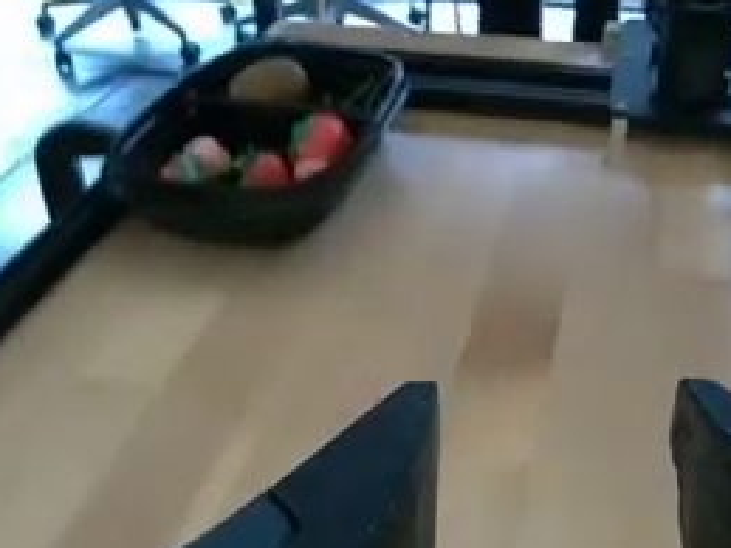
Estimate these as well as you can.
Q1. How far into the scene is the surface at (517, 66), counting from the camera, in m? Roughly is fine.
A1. About 0.73 m.

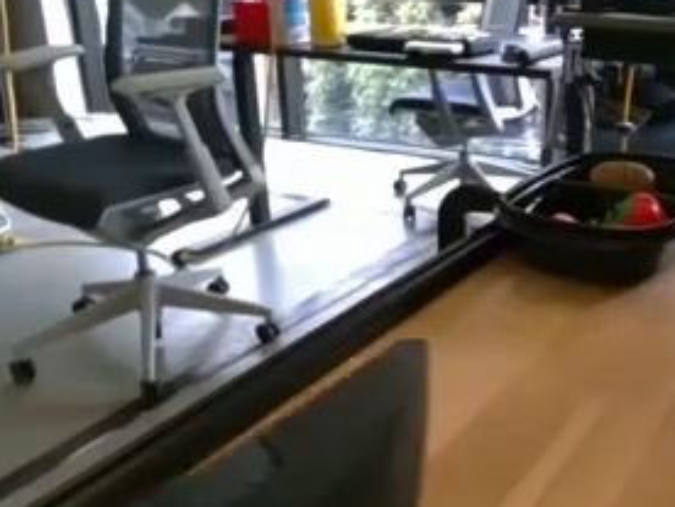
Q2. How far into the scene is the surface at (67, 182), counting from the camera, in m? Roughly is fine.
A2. About 1.95 m.

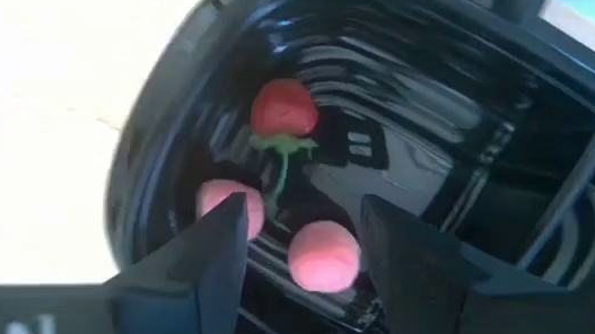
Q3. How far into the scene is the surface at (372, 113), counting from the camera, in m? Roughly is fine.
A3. About 0.17 m.

